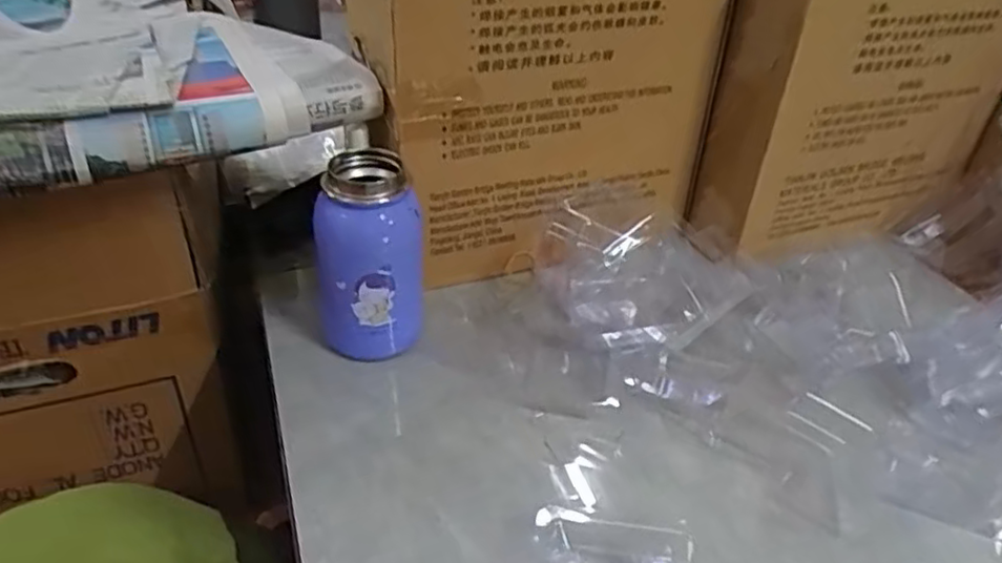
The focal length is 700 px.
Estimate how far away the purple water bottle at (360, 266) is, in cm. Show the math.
Edges: (361, 149), (377, 360)
Actual span ~ 14.9 cm
Apparent span = sqrt((377 - 361)**2 + (360 - 149)**2) = 212 px
Depth = focal length * actual span / apparent span = 700 * 14.9 / 212 = 49.2 cm
